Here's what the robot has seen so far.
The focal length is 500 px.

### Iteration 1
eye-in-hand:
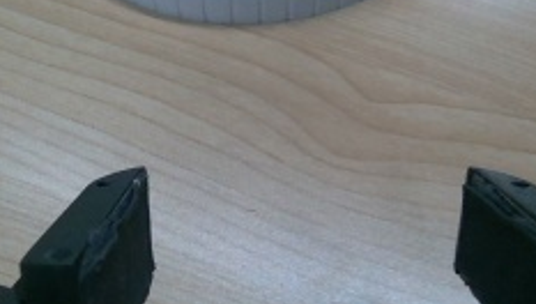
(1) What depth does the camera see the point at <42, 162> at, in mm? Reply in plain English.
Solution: From the look of it, the point at <42, 162> is 156 millimeters from the camera.
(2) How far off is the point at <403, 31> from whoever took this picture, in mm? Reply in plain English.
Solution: The estimated depth of the point at <403, 31> from the camera is 186 millimeters.
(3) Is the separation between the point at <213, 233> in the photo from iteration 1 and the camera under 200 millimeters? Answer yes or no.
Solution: Yes

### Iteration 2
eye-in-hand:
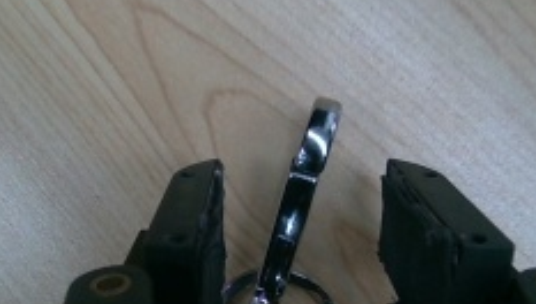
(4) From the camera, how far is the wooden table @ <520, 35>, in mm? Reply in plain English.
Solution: The wooden table @ <520, 35> appears at a camera distance of 119 millimeters.
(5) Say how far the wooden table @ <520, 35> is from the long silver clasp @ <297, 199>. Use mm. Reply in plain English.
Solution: The long silver clasp @ <297, 199> lies at a distance from the wooden table @ <520, 35> of about 65 millimeters.
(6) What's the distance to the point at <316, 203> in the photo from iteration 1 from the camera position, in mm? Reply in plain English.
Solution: The range from the camera to the point at <316, 203> in the photo from iteration 1 is 148 millimeters.
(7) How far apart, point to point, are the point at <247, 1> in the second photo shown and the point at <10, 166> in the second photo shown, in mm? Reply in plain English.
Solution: The direct distance between the point at <247, 1> in the second photo shown and the point at <10, 166> in the second photo shown works out to 69 millimeters.
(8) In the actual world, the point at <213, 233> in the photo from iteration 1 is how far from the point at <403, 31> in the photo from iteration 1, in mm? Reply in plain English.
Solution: The real-world distance between the point at <213, 233> in the photo from iteration 1 and the point at <403, 31> in the photo from iteration 1 is approximately 104 millimeters.
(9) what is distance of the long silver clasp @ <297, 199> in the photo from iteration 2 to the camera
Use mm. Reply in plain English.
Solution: Looking through the camera, the long silver clasp @ <297, 199> in the photo from iteration 2 is about 111 millimeters away.
